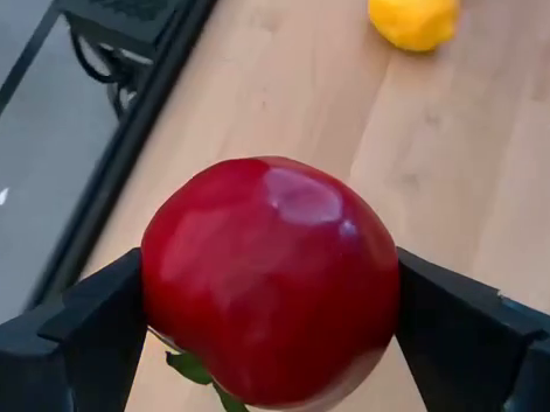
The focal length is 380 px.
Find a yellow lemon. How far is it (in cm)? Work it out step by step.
Location: (412, 15)
Edge pixels: (371, 21), (455, 21)
Apparent size = 455 - 371 = 84 px
True size ~ 5.6 cm
Depth = focal length * true size / apparent size = 380 * 5.6 / 84 = 25.3 cm
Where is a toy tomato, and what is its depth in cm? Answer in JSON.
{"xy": [270, 264], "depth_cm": 7.4}
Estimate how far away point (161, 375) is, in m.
0.251
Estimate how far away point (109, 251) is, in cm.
28.2
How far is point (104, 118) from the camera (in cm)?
136.3
